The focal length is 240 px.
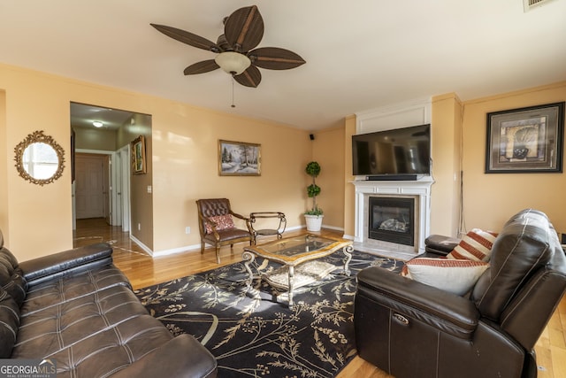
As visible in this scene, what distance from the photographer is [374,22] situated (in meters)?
2.07

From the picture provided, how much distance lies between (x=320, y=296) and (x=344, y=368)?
0.98m

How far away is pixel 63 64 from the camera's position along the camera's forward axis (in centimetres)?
279

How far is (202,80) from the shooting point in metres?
3.19

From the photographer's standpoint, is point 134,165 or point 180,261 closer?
point 180,261

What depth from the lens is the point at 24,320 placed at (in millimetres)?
1314

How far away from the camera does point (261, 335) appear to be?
188 centimetres

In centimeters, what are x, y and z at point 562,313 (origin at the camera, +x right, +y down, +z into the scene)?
(257, 115, 223)

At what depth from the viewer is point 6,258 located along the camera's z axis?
1.63 m

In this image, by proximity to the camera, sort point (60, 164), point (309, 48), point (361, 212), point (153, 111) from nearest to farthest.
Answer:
point (309, 48), point (60, 164), point (153, 111), point (361, 212)

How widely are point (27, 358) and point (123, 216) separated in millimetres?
5656

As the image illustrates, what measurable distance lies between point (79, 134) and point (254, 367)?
7.16 meters

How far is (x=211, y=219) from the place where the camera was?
4.09 meters

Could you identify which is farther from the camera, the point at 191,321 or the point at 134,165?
the point at 134,165

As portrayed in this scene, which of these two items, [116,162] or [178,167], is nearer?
[178,167]

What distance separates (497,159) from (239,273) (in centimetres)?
425

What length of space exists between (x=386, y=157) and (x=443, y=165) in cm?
84

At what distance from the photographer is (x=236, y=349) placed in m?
1.72

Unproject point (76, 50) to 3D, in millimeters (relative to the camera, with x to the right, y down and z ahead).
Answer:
(-2141, -1431, 2506)

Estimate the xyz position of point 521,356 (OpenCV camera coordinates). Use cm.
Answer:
(102, 71, 103)

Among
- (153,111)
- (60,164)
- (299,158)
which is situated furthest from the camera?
(299,158)

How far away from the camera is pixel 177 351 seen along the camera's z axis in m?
0.82

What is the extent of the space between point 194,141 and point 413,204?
3.98 metres
